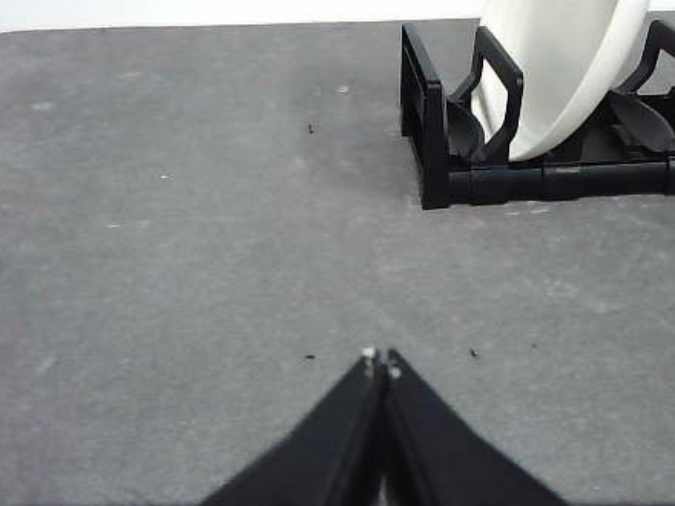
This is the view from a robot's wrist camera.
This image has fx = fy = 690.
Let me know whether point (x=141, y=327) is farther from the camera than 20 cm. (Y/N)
Y
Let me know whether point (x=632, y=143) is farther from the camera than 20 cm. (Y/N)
Y
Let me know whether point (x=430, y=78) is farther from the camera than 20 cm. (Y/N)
Y
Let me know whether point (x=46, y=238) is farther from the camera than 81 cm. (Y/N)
N
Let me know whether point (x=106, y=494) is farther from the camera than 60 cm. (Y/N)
N
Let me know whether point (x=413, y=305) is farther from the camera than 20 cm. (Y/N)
Y
